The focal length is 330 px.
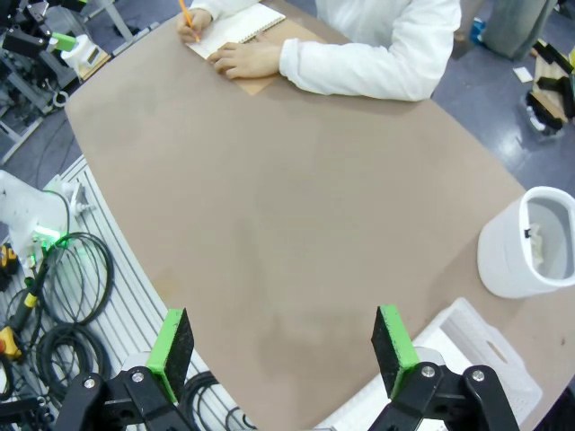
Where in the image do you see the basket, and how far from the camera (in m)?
(490, 346), 0.367 m

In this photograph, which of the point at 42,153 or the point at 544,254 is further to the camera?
the point at 42,153

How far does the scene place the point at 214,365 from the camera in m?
0.449

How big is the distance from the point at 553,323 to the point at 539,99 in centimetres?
167.8

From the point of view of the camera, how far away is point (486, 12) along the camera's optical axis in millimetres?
1796

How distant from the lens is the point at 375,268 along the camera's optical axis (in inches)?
18.43

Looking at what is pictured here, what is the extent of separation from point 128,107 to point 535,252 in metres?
0.830

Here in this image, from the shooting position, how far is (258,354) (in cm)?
44.8

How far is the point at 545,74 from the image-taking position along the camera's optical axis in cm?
155.1

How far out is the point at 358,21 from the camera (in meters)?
0.599

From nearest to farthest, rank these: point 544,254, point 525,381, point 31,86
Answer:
point 525,381 < point 544,254 < point 31,86

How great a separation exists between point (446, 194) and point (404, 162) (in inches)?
3.51

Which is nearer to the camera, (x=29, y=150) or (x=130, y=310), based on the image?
(x=130, y=310)

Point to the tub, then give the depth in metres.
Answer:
(525, 248), 0.322 metres

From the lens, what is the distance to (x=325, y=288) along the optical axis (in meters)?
0.467

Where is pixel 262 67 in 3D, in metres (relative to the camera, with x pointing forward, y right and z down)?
(0.567, -0.047, -0.292)

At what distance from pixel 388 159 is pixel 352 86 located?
0.143 metres

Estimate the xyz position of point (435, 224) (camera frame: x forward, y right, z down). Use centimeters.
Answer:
(47.9, 23.2, 0.2)

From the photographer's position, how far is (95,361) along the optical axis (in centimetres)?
59.6
